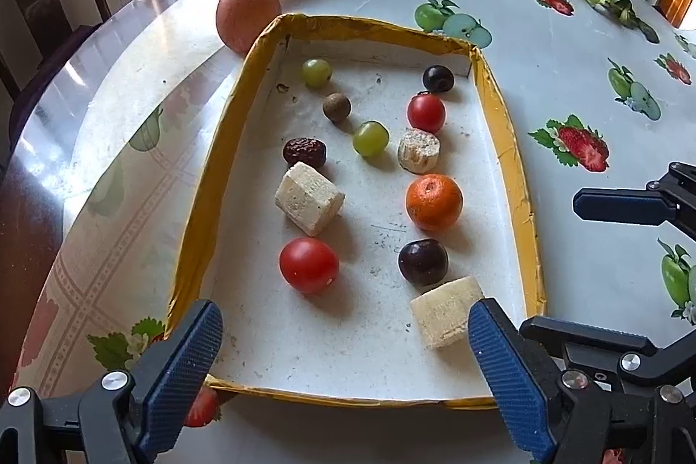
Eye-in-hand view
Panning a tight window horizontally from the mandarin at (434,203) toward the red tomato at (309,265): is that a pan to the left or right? left
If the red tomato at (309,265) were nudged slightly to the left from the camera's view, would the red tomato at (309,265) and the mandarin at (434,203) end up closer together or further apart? further apart
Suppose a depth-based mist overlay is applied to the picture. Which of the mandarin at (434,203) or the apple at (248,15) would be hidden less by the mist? the mandarin
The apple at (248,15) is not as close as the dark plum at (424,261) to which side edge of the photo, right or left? right
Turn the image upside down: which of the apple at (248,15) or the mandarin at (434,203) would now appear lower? the apple
